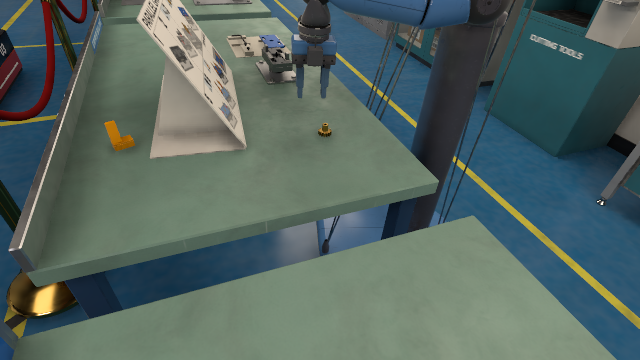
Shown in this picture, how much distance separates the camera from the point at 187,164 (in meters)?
0.71

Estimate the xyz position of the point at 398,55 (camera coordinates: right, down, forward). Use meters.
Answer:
(0.831, -1.318, 3.760)

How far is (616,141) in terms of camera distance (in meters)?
2.47

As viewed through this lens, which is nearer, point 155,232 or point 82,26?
point 155,232

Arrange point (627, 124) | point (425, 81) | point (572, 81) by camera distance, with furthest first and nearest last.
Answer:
point (425, 81) > point (627, 124) > point (572, 81)

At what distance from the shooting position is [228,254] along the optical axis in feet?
5.24

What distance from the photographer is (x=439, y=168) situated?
113.1 cm

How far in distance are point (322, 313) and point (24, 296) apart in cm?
144.5

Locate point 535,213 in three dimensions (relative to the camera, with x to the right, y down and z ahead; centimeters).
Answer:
(116.9, 18.2, 192.6)

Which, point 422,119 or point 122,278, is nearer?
point 422,119

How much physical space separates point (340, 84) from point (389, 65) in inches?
105.88

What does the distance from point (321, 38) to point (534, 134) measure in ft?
7.54

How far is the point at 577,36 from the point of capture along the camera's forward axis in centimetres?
209.7

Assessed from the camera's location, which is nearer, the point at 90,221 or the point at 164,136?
the point at 90,221

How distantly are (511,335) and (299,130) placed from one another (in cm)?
57.2

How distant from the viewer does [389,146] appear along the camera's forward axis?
31.49 inches

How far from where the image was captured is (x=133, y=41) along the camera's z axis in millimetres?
1234

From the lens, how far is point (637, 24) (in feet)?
6.09

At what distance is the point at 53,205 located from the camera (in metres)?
0.59

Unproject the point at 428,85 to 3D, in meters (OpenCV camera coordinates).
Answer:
(0.328, -0.285, 1.072)

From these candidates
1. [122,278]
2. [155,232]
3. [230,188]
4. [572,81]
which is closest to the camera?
[155,232]

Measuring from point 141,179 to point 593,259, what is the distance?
1.97m

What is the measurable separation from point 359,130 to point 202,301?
529 mm
